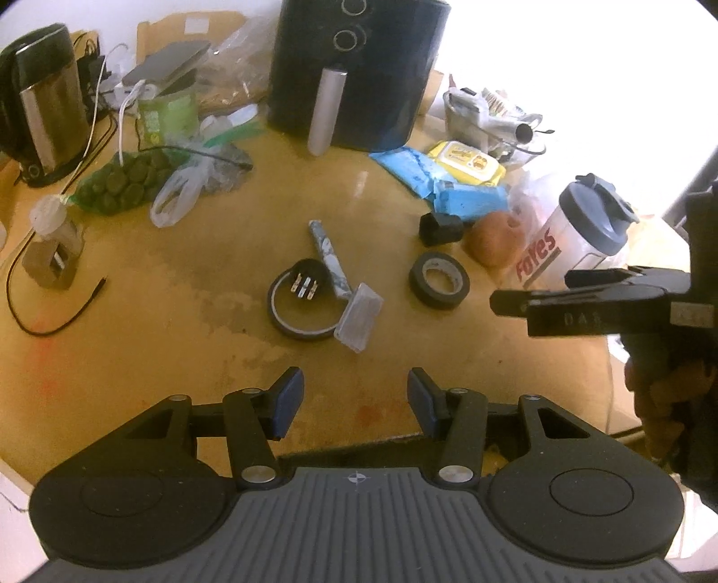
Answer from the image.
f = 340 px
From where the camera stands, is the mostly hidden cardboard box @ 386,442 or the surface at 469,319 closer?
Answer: The mostly hidden cardboard box @ 386,442 sits closer.
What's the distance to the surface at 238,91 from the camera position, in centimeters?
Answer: Looks like 51.1 cm.
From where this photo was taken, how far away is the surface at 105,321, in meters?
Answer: Maybe 0.276 m.
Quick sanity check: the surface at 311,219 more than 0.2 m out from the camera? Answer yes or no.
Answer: yes
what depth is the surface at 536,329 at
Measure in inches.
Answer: About 6.7 in from the camera.
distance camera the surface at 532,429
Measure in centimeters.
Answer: The surface at 532,429 sits about 7.2 cm away.
